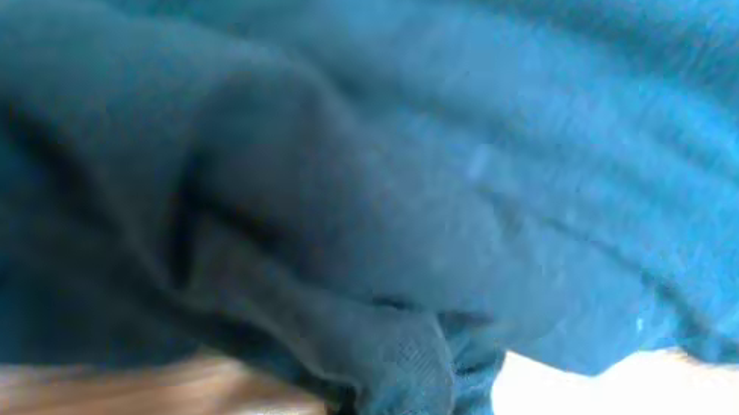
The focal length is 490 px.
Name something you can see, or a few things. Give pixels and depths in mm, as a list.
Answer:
- long garment [412, 177]: 112 mm

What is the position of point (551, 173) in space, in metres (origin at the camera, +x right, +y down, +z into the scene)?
(0.048, -0.009, 0.126)

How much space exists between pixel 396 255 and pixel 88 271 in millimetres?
60

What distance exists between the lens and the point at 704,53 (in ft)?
0.429

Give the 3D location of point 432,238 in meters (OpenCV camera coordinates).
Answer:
(0.014, 0.007, 0.109)

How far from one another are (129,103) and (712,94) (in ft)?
0.489

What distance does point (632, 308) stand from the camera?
134 mm

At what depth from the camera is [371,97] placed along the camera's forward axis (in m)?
0.113

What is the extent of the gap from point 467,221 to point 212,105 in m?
0.061

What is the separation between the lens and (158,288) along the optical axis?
0.098m

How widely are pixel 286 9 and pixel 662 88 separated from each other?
10.4 centimetres

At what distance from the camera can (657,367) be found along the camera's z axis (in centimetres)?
15.2

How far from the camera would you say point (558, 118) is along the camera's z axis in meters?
0.125

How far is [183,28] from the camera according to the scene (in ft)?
0.329

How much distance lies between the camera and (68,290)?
0.094 meters

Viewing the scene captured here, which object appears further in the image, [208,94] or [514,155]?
[514,155]

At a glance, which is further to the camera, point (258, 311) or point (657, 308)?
point (657, 308)
